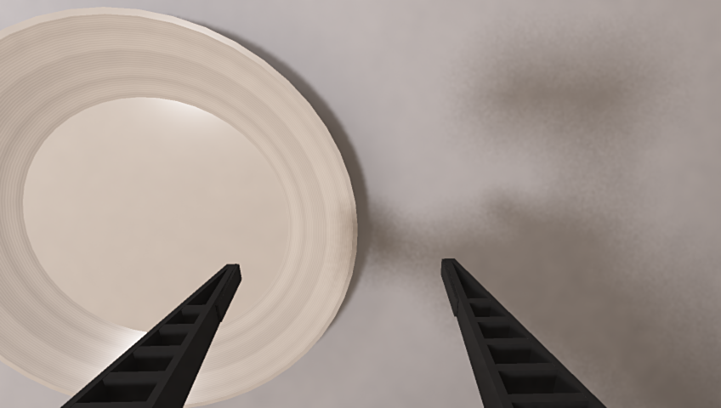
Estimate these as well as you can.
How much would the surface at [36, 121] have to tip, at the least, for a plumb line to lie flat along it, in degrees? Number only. 63
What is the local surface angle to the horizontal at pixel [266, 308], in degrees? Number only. 27
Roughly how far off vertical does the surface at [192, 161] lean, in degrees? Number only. 90
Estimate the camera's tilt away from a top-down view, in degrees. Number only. 18
